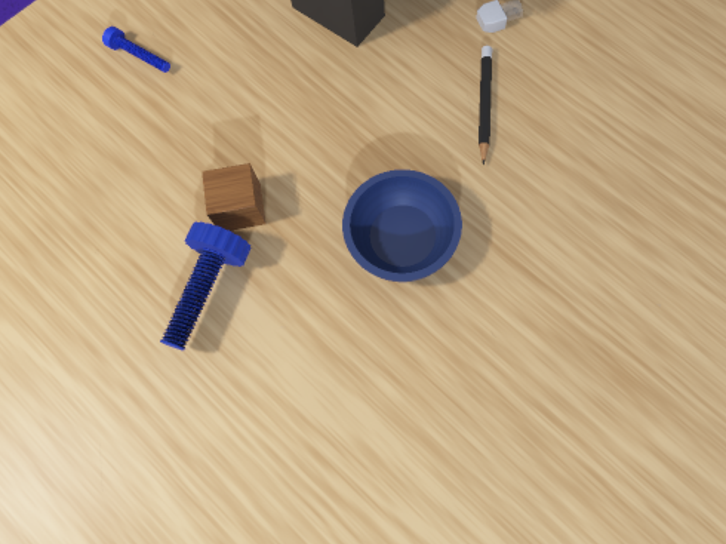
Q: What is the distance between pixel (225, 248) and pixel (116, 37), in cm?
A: 20
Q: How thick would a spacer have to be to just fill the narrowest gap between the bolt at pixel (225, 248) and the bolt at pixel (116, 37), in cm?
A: 13
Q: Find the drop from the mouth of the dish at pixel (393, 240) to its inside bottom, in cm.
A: 2
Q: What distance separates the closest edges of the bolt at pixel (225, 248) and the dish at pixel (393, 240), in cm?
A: 6
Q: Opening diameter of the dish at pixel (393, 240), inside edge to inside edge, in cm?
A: 7
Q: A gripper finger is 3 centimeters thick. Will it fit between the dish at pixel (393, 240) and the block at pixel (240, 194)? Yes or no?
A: Yes
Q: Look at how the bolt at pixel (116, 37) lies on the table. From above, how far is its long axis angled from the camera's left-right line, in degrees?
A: 33
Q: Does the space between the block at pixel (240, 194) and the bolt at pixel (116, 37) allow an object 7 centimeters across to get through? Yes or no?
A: Yes
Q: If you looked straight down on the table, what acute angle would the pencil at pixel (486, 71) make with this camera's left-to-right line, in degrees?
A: 85
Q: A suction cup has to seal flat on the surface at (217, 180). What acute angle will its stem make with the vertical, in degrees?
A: 0
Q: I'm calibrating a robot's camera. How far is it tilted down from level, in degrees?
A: 71
